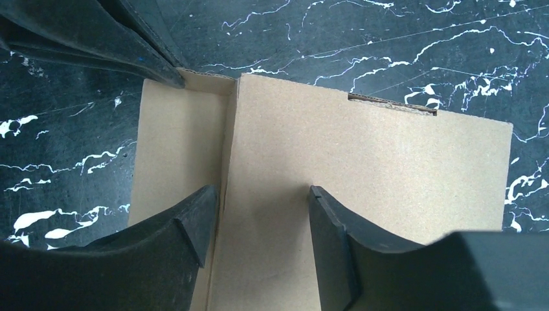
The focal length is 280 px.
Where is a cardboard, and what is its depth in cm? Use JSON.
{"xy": [410, 162], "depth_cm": 16.4}
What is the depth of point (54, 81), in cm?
19.1
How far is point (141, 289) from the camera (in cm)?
6.4
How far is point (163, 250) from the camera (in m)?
0.08
